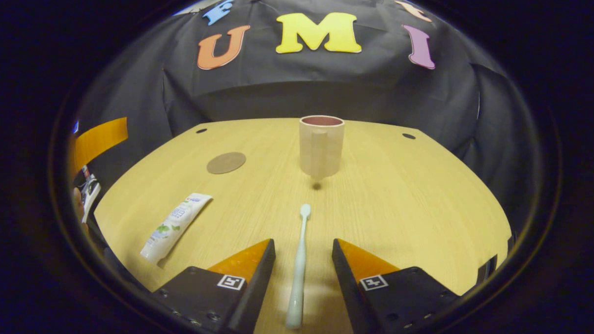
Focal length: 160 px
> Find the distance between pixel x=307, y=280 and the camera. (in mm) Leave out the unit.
125
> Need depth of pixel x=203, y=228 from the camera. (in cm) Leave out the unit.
18.1
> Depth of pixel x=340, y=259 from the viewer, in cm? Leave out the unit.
10.6
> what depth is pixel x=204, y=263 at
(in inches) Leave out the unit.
5.2
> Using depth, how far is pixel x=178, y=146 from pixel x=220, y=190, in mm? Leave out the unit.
400
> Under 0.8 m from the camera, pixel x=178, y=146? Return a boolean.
True
